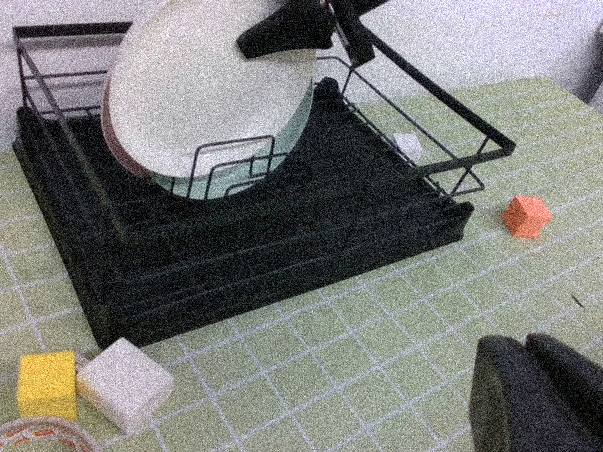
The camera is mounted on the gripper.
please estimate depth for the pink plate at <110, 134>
0.512 m or so.
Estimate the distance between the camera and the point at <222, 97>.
Somewhere near 0.543 m.
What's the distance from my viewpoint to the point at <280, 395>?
Around 0.474 m.
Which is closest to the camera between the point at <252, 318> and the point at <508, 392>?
The point at <508, 392>, I think.
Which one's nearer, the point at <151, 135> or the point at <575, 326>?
The closer one is the point at <151, 135>.
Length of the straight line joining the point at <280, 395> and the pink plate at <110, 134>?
That's roughly 0.274 m.
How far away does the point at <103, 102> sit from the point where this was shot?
That's 0.497 m.
